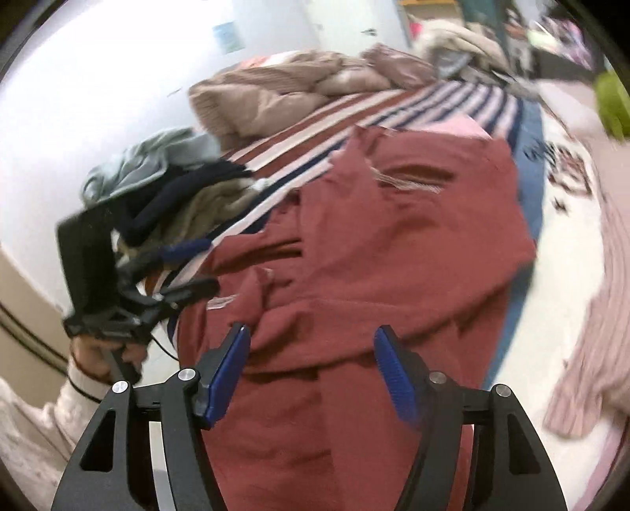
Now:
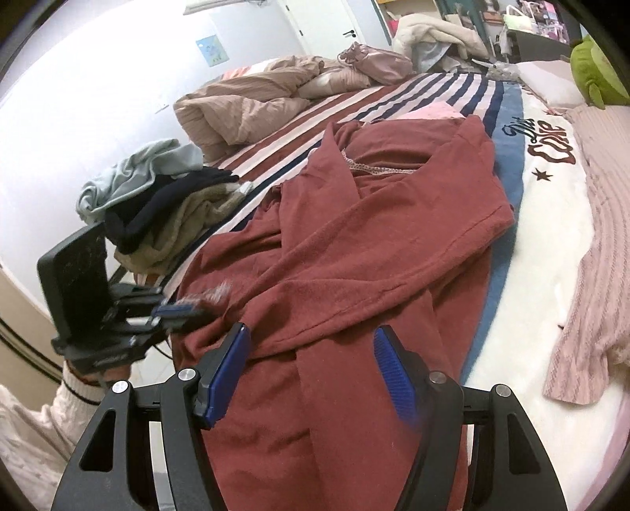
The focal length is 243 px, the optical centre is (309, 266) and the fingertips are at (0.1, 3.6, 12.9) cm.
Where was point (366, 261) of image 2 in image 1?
[392, 283]
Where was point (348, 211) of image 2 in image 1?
[374, 227]
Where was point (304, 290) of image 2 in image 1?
[328, 307]
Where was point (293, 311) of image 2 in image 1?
[316, 329]
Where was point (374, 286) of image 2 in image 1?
[399, 311]
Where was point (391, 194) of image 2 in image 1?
[418, 214]
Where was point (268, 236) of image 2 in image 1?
[287, 243]
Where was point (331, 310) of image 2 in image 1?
[355, 331]
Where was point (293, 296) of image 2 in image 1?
[316, 313]
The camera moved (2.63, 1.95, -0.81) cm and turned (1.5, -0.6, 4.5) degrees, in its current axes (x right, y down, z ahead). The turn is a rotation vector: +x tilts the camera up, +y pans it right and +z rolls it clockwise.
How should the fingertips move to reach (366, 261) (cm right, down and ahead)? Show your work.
Match in image 1: (392, 283)
Lens distortion: too large to triangulate
Depth by eye ≈ 21.1 cm
Right of the camera = (x - centre x) * depth / focal length = (366 - 309) * 21.1 / 243 = 4.9 cm
Down from the camera = (y - centre y) * depth / focal length = (261 - 266) * 21.1 / 243 = -0.4 cm
From the fingertips = (right, down, depth) - fingertips = (4.9, -0.4, 21.1) - (0.1, 3.6, 12.9) = (4.8, -4.0, 8.2) cm
Would closing now pinch that exact spot? no
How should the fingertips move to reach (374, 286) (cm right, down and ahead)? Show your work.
Match in image 1: (399, 311)
Lens distortion: too large to triangulate
Depth by eye ≈ 18.2 cm
Right of the camera ≈ 5.0 cm
Down from the camera ≈ 1.6 cm
From the fingertips = (right, down, depth) - fingertips = (5.0, 1.6, 18.2) - (0.1, 3.6, 12.9) = (4.9, -2.0, 5.3) cm
Would closing now pinch that exact spot? no
